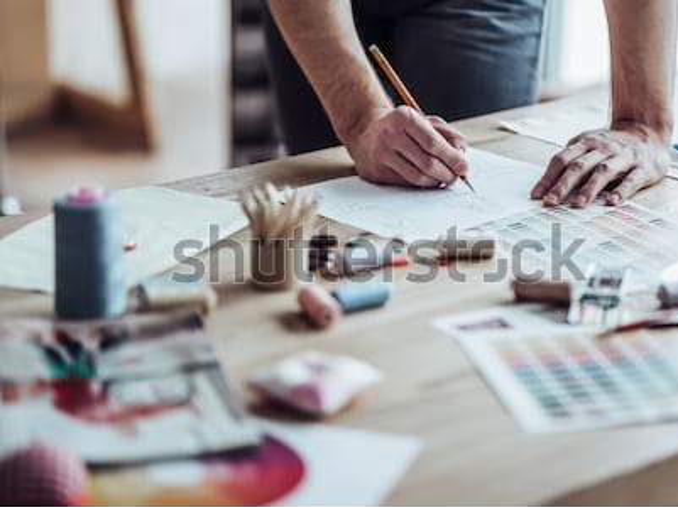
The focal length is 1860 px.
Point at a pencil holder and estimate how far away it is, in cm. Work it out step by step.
Position in the image: (273, 262)
Endpoints: (266, 239), (279, 288)
Size in pixels = sqrt((279 - 266)^2 + (288 - 239)^2) = 51 px
Real size ≈ 3.8 cm
Distance = focal length * real size / size in pixels = 1860 * 3.8 / 51 = 138.6 cm
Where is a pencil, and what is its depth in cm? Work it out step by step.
Position in the image: (401, 90)
Endpoints: (371, 46), (474, 191)
Size in pixels = sqrt((474 - 371)^2 + (191 - 46)^2) = 178 px
Real size ≈ 15.7 cm
Distance = focal length * real size / size in pixels = 1860 * 15.7 / 178 = 164.1 cm
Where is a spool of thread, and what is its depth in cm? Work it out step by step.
Position in the image: (88, 256)
Endpoints: (85, 188), (92, 318)
Size in pixels = sqrt((92 - 85)^2 + (318 - 188)^2) = 130 px
Real size ≈ 9.2 cm
Distance = focal length * real size / size in pixels = 1860 * 9.2 / 130 = 131.6 cm
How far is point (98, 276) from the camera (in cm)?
131.3
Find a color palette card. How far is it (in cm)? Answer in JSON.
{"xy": [595, 240], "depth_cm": 152.5}
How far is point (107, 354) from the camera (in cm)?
127.6
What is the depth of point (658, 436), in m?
1.213
